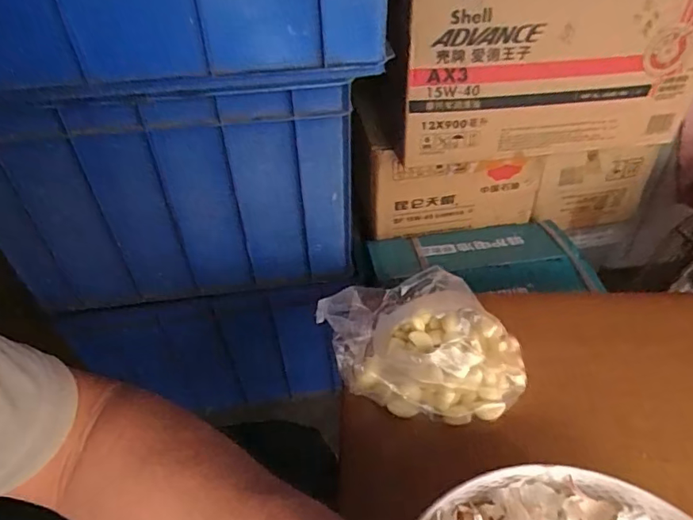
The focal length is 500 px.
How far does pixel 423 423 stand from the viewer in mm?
443

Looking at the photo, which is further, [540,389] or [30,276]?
[30,276]

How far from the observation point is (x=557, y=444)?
42.1cm

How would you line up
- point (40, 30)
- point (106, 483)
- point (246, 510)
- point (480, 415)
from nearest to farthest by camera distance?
point (246, 510) < point (106, 483) < point (480, 415) < point (40, 30)

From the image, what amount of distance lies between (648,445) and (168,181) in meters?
0.58

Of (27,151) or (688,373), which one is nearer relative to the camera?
(688,373)

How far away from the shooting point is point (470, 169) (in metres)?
0.76

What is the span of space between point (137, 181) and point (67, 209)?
0.10m

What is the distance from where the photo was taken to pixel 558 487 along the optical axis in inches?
13.73

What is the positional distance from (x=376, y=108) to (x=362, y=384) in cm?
48.3

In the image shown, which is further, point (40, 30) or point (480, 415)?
point (40, 30)

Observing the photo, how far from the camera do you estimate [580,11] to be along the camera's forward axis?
55.8cm

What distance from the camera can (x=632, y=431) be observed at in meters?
0.42

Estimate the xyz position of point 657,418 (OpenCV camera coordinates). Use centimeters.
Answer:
(26.2, 13.4, 42.3)

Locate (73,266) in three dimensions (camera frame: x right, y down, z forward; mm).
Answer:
(-385, 10, 707)

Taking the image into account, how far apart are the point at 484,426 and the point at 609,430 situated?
102 millimetres

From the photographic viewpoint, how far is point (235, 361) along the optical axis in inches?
32.62

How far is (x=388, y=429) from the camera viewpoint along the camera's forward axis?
44.8 centimetres

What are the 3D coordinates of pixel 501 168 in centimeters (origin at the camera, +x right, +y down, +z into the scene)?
(23.5, -13.9, 76.1)

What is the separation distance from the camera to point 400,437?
446mm

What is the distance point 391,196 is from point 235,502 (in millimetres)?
559

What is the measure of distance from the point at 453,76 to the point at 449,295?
0.31 m

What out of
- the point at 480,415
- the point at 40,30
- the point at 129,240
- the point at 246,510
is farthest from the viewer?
the point at 129,240
